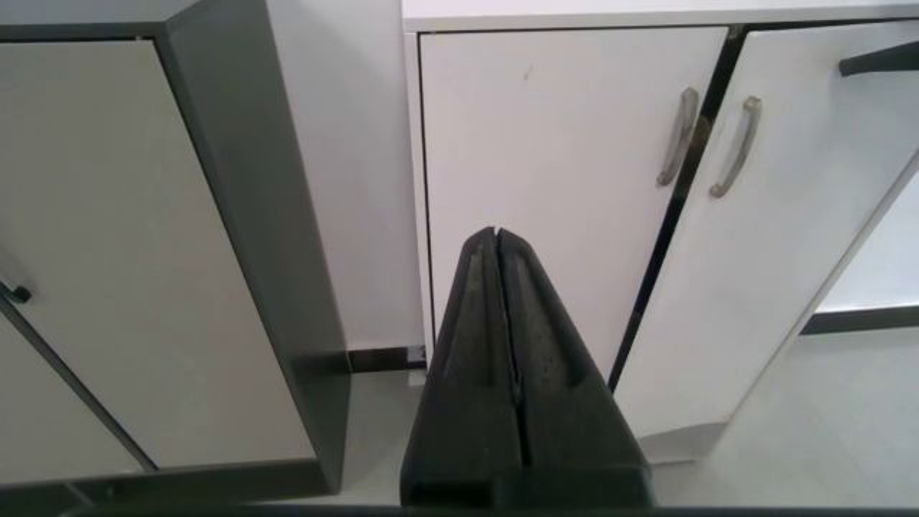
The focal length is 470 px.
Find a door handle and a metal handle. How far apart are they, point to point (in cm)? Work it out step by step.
Door handle: pixel (882, 59), depth ~ 37.6 cm
Metal handle: pixel (681, 138), depth ~ 43.2 cm
Difference across the image ~ 14.3 cm
Depth difference = 43.2 - 37.6 = 5.6 cm
Straight-line distance = sqrt(difference across the image**2 + depth difference**2) = sqrt(14.3**2 + 5.6**2) = 15.4 cm
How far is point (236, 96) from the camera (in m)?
0.43
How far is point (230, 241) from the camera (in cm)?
41.9
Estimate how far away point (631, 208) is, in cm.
48.0
